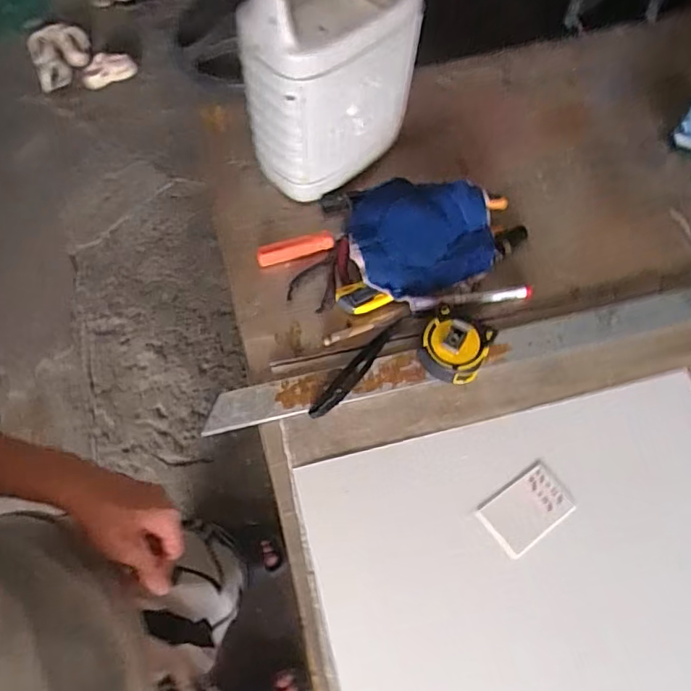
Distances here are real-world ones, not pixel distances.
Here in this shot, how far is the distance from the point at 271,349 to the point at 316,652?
0.289 metres

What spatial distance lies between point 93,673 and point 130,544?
0.089 m

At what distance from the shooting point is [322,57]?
0.508 meters

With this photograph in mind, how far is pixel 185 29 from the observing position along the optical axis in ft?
7.089

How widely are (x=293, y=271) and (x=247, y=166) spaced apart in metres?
0.166

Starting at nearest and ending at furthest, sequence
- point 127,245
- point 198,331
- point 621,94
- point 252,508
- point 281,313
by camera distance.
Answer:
point 281,313, point 621,94, point 252,508, point 198,331, point 127,245

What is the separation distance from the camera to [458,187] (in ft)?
2.076

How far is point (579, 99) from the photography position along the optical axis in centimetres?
75.9

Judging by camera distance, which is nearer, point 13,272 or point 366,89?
point 366,89

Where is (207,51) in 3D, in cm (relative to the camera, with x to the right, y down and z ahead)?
(-48.4, -103.1, 198.8)

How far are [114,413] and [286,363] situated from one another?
0.988 meters

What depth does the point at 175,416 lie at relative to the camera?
141.1cm

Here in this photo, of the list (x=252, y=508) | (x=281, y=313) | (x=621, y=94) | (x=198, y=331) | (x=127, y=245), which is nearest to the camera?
(x=281, y=313)

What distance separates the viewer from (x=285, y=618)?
1.210 meters

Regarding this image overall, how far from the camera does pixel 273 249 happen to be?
0.641 m

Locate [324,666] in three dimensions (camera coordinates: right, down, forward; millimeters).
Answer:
(-18, 269, 474)

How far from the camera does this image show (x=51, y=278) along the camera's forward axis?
64.61 inches

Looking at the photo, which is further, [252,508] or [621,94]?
[252,508]

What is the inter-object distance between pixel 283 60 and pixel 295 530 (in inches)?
16.70

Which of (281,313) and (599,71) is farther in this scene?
(599,71)

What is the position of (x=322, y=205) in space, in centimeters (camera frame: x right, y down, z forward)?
(-2.7, -16.8, 68.0)

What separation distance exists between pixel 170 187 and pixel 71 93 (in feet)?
2.243

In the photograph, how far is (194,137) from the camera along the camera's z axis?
5.958 ft
